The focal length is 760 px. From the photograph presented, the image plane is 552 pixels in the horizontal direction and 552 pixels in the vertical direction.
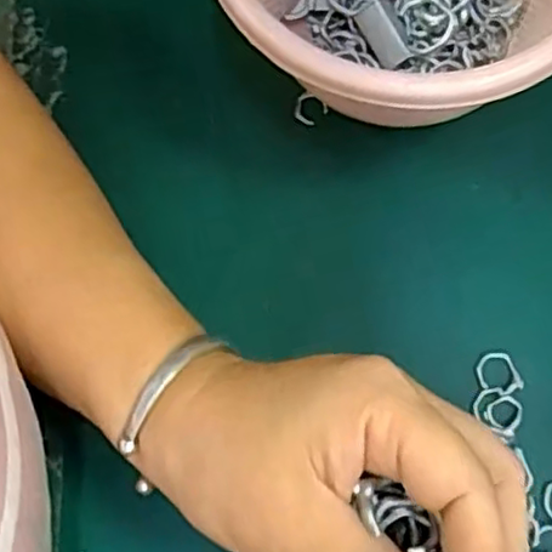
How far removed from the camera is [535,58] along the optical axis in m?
0.234

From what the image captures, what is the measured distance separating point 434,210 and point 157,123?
129 millimetres

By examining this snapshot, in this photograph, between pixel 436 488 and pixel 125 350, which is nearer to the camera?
pixel 436 488

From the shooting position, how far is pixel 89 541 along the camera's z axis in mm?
299

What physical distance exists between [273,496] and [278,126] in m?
0.175

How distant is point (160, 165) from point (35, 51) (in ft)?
0.266

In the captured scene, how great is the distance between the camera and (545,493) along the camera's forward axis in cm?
29.0

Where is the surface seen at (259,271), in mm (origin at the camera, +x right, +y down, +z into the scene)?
(-7, -2, 321)

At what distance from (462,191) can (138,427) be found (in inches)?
6.55

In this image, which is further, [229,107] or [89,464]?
[229,107]

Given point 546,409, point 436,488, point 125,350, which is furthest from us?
point 546,409

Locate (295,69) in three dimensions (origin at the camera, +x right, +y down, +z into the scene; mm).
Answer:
(6, -68, 246)

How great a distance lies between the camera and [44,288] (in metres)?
0.253

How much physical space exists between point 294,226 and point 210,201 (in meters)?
0.038

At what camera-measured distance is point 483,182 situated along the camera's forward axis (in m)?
0.317

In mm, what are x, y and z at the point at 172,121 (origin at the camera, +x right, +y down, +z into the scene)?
(-46, -69, 340)

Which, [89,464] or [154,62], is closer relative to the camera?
[89,464]

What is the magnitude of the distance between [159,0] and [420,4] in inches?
4.88

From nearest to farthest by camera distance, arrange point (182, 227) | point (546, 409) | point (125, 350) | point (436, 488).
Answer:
point (436, 488)
point (125, 350)
point (546, 409)
point (182, 227)

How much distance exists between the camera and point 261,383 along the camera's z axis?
0.737ft

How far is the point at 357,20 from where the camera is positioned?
1.039ft

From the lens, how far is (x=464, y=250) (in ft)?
1.028

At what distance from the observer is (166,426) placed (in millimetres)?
227
